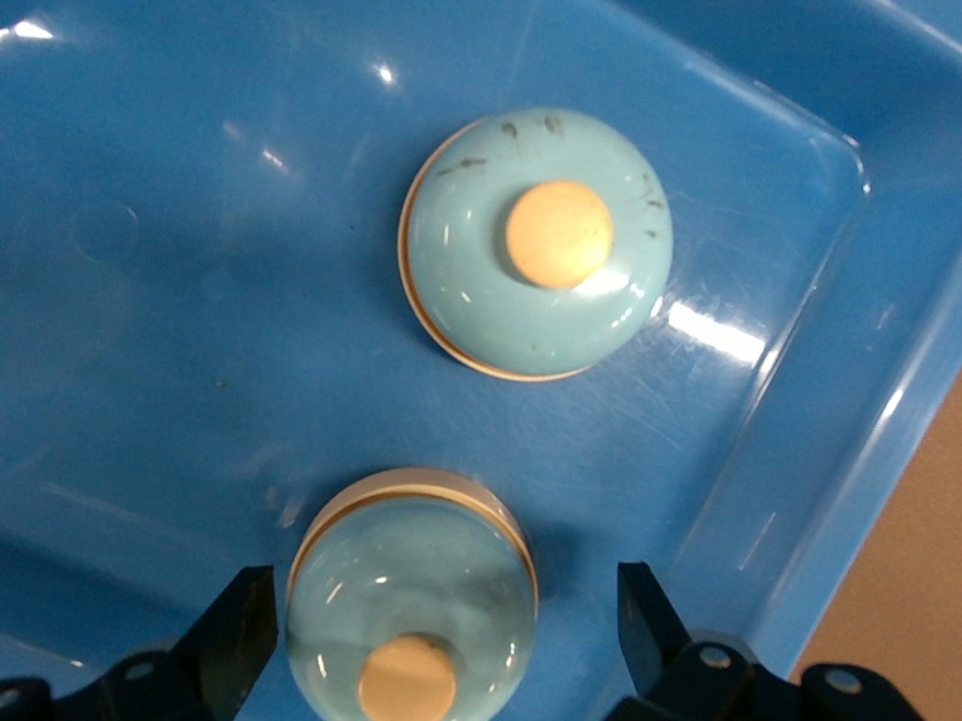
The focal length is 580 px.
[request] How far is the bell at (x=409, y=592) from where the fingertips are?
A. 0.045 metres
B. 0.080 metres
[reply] A. 0.045 metres
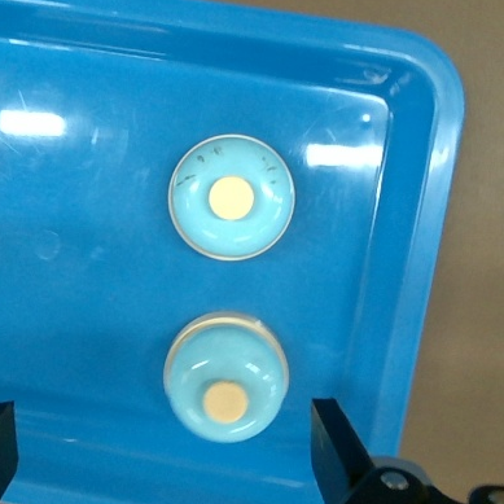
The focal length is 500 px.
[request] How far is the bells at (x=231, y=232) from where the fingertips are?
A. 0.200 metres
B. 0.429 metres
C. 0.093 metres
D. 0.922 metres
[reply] C. 0.093 metres
